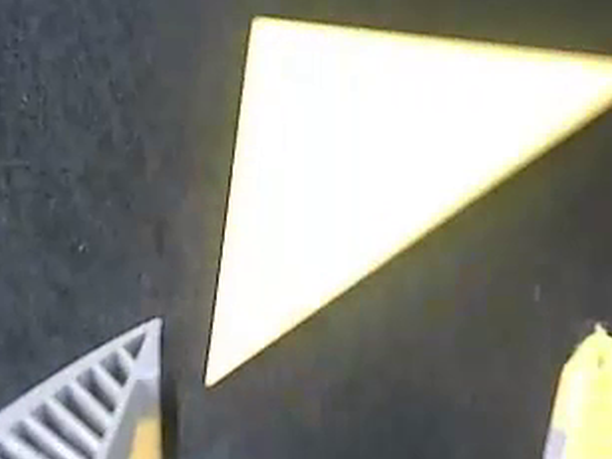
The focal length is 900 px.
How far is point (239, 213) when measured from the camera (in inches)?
6.69

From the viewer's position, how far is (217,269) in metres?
0.172

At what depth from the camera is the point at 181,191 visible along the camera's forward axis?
169 mm

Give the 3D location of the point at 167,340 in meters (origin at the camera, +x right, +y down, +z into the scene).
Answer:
(-0.027, 0.022, 0.175)

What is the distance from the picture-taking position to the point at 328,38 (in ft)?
0.538

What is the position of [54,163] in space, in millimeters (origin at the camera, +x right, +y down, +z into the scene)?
(-47, -12, 166)

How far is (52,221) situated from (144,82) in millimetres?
32

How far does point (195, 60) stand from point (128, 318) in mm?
51

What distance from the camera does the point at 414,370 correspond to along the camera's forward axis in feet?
0.584

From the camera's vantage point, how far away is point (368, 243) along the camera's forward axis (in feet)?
0.565

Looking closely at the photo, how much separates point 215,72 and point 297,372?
0.197 feet

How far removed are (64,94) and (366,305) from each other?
0.228 ft

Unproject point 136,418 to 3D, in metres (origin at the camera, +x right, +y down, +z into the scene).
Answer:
(-0.021, 0.024, 0.112)

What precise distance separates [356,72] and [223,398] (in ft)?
0.223

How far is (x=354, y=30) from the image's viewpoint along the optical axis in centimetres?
16.4

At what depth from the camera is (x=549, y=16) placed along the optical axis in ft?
0.541

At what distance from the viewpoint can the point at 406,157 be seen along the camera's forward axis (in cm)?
16.9
